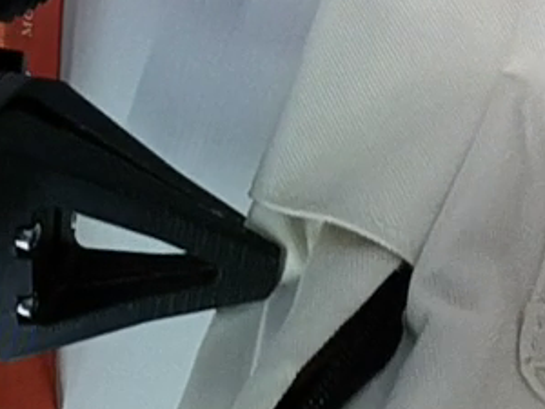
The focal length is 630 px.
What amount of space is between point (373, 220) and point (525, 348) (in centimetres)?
4.7

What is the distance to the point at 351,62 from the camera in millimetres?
156

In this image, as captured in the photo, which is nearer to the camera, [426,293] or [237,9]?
[426,293]

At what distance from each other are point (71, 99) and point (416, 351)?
0.109 meters

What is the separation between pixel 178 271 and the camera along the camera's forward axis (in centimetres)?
16.5

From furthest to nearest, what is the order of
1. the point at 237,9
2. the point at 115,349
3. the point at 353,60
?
the point at 115,349, the point at 237,9, the point at 353,60

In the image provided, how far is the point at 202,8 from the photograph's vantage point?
239 mm

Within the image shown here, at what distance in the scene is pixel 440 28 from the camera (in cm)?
15.1

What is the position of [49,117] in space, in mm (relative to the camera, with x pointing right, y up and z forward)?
(-56, 22, 151)

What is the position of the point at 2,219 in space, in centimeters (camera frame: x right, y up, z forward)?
(-6.2, -0.3, 13.5)

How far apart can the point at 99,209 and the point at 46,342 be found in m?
0.043

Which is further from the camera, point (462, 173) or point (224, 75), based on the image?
point (224, 75)

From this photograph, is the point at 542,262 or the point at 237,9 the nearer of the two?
the point at 542,262

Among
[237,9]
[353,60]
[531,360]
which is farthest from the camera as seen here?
[237,9]

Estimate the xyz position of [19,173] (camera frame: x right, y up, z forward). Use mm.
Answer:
(-56, 7, 131)

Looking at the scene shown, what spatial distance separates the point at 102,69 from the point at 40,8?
5.1 centimetres

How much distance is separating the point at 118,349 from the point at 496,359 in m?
0.175

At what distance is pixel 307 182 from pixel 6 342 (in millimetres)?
89

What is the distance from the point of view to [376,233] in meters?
0.149

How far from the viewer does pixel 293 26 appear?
0.214 metres

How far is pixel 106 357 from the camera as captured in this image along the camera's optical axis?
267 mm

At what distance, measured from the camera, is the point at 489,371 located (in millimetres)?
135

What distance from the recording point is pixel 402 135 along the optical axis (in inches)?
5.99
